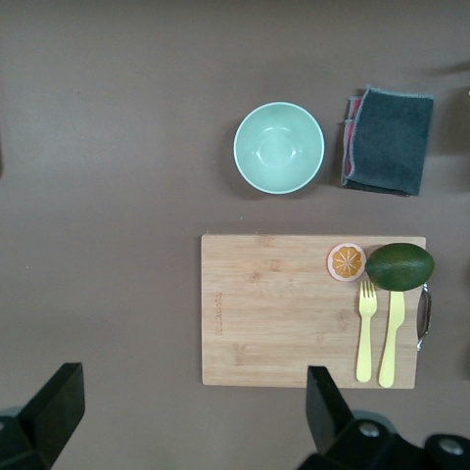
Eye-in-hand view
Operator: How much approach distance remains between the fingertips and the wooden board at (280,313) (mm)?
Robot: 399 mm.
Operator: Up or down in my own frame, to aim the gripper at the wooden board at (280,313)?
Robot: Down.
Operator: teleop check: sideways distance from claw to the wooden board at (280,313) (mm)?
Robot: Right: 100 mm.
